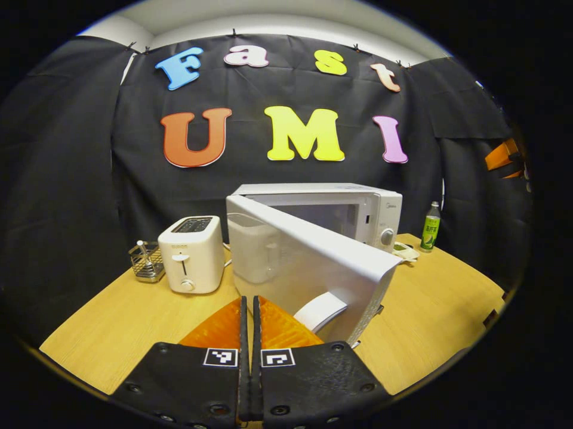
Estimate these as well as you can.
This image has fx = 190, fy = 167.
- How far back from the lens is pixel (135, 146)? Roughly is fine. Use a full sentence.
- Looking through the camera, pixel (135, 146) is about 578 millimeters away.
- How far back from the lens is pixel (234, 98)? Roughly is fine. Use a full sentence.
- Looking through the camera, pixel (234, 98) is about 680 millimeters away.
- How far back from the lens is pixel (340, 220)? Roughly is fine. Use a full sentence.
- Looking through the camera, pixel (340, 220) is about 512 millimeters away.
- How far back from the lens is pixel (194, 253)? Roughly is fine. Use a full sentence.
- Looking through the camera, pixel (194, 253) is about 342 millimeters away.
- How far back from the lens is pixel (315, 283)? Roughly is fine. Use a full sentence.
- Looking through the camera, pixel (315, 283) is about 145 millimeters away.
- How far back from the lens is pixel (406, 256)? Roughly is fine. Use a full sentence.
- Looking through the camera, pixel (406, 256) is about 545 millimeters away.
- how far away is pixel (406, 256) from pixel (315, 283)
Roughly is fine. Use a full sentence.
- A string stretched from pixel (315, 283) to pixel (406, 256) would measure 566 millimeters.
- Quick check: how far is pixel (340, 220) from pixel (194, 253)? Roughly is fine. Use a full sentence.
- The direct distance between pixel (340, 220) and pixel (194, 253) works out to 380 millimeters.
